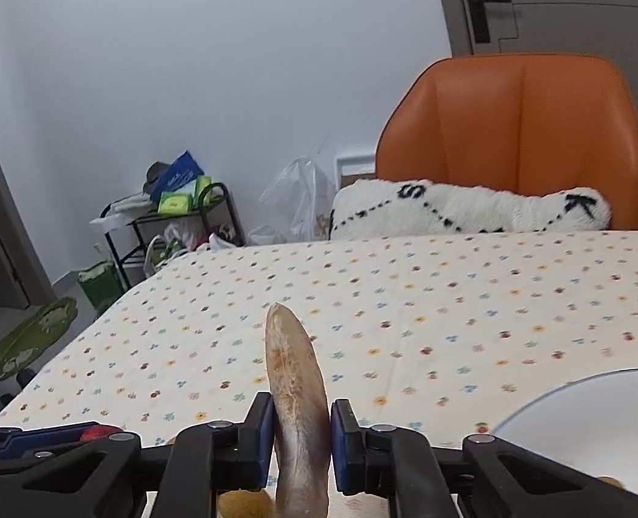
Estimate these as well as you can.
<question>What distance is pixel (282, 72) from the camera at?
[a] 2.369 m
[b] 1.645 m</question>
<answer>[b] 1.645 m</answer>
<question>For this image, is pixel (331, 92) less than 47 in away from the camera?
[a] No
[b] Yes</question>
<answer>[a] No</answer>
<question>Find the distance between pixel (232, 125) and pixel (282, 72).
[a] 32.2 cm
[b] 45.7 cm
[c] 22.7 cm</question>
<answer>[a] 32.2 cm</answer>
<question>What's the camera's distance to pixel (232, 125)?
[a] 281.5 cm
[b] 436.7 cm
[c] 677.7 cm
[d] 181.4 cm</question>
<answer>[d] 181.4 cm</answer>
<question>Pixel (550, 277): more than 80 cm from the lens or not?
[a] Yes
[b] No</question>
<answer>[b] No</answer>
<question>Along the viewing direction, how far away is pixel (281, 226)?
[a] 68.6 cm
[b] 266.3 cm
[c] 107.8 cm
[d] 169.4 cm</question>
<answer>[d] 169.4 cm</answer>
